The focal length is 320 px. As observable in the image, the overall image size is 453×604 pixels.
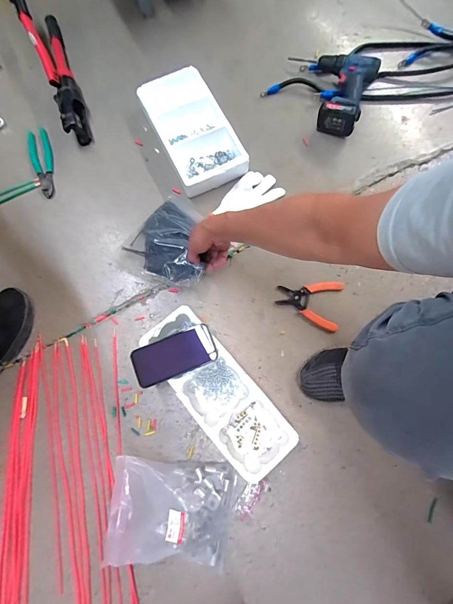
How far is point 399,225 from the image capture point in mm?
289

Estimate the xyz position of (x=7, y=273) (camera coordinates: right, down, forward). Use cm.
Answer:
(-50.3, -6.4, 74.0)

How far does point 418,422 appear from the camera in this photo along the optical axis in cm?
20.4

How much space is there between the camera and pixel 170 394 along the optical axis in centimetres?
68.1

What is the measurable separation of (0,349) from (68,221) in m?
0.33

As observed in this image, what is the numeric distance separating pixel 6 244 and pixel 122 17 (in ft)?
2.52

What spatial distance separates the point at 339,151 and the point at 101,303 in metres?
0.69

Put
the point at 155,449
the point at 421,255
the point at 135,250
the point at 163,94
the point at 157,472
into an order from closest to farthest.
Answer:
the point at 421,255
the point at 157,472
the point at 155,449
the point at 135,250
the point at 163,94

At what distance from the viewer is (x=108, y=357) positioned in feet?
2.31

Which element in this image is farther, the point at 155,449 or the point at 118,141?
the point at 118,141

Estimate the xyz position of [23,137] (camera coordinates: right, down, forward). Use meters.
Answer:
(-0.541, -0.438, 0.860)

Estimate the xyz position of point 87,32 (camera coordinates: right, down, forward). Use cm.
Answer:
(-41.2, -79.9, 95.6)

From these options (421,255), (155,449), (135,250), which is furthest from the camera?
(135,250)

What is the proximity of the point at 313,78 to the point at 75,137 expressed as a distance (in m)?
0.66

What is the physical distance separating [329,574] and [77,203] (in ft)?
3.14

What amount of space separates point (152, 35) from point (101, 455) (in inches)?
43.72

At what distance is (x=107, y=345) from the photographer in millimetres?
710

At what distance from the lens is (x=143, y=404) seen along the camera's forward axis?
2.227ft

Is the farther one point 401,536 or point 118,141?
point 118,141

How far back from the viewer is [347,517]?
0.63 metres

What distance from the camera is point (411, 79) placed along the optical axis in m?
0.87

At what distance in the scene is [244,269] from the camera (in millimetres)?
754

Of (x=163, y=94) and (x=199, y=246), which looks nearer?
(x=199, y=246)
